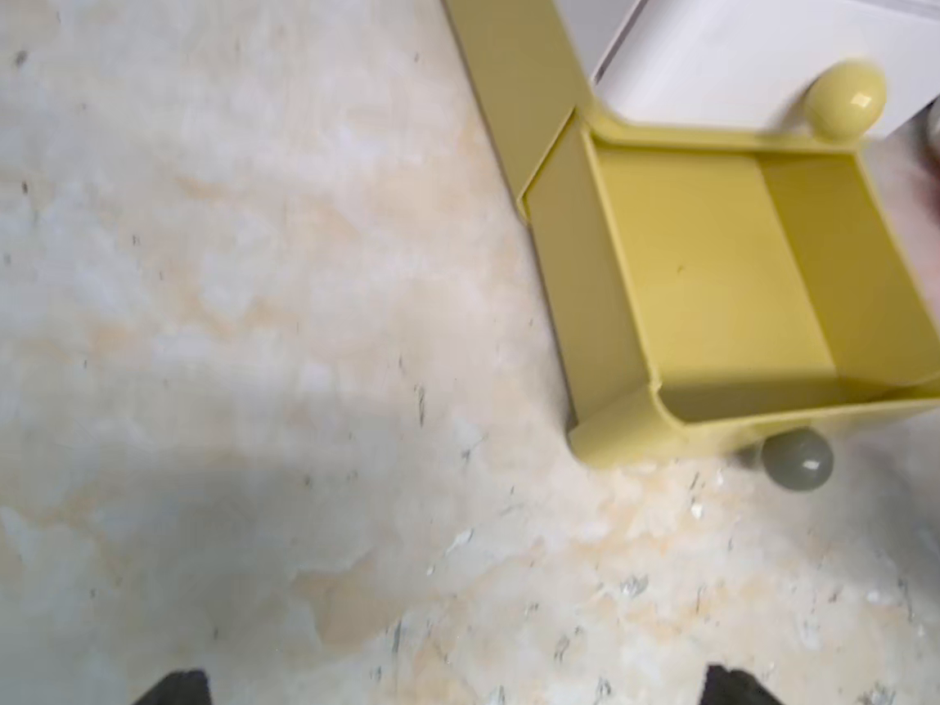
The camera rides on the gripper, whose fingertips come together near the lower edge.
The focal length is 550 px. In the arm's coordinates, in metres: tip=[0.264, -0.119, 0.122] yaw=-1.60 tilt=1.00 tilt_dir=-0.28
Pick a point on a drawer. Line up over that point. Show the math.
Drawer: at (709, 268)
Where the gripper would land: (353, 699)
Offset right in the picture ~ 0.190 m
Offset up in the picture ~ 0.212 m
Picture right, in the arm's axes = (cos(yaw), sin(yaw)) = (cos(-1.60), sin(-1.60)) = (-0.029, -1.000)
Picture up, in the arm's axes = (-sin(yaw), cos(yaw)) = (1.000, -0.029)
Move = offset right * picture right + offset up * picture up = 0.190 * (-0.029, -1.000) + 0.212 * (1.000, -0.029) = (0.206, -0.196) m
New position = tip + move = (0.264, -0.119) + (0.206, -0.196) = (0.470, -0.315) m
Length of the move = sqrt(0.206**2 + (-0.196)**2) = 0.284 m
Lined up already (within 0.02 m)? 0.284 >= 0.02, so no
